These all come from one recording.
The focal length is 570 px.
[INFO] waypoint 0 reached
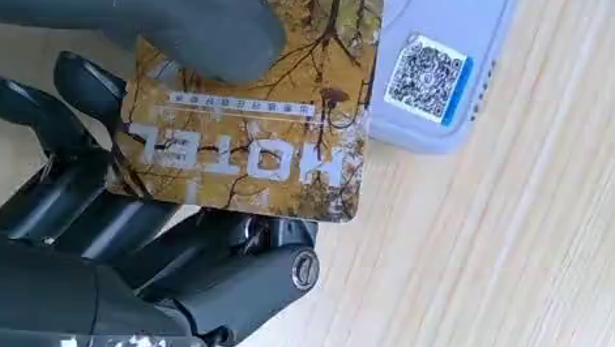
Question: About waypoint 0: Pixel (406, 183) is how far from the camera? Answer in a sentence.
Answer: The range from the camera to pixel (406, 183) is 8.4 inches.

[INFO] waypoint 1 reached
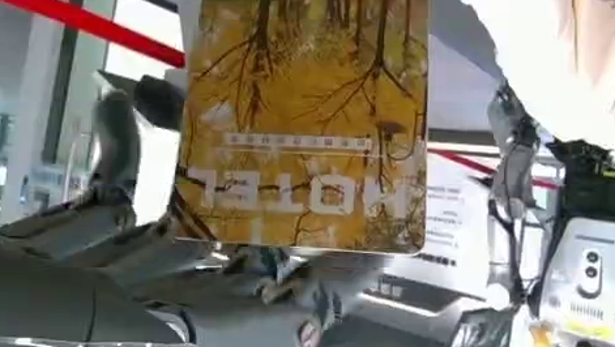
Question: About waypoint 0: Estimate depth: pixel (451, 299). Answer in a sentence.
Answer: From where the picture was taken, pixel (451, 299) is about 9.4 inches away.

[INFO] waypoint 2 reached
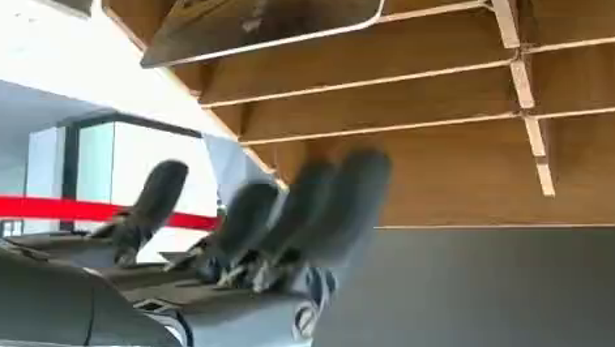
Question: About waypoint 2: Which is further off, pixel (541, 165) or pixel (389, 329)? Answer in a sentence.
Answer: Seen from the camera, of pixel (541, 165) and pixel (389, 329) the further one is pixel (389, 329).

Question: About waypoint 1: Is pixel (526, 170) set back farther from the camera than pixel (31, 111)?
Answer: nope

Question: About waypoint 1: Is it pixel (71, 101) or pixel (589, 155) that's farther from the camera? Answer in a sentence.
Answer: Ranking pixel (71, 101) and pixel (589, 155) by depth, the farther comes out as pixel (71, 101).

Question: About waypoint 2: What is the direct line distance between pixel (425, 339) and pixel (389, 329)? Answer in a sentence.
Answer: Going straight from pixel (425, 339) to pixel (389, 329) covers 0.8 inches.

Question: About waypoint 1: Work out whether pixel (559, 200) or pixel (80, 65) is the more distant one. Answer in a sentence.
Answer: Measured from the camera, the farther of pixel (559, 200) and pixel (80, 65) is pixel (80, 65).

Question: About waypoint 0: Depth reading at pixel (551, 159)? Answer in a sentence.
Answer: Along the camera's viewing axis, pixel (551, 159) is 9.3 inches out.

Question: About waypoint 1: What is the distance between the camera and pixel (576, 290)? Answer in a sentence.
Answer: The distance between the camera and pixel (576, 290) comes out to 57.5 inches.

